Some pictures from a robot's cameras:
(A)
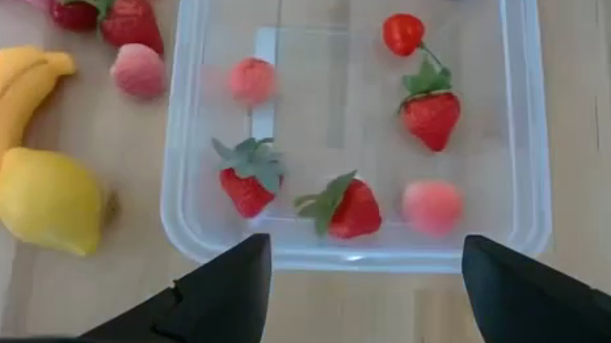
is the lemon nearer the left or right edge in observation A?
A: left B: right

A

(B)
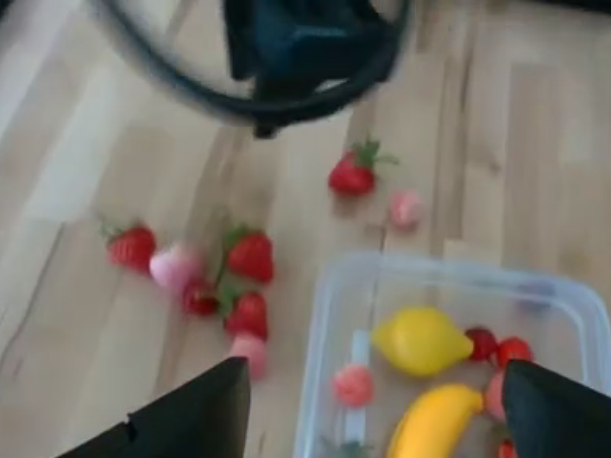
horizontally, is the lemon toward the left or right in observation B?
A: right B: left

A

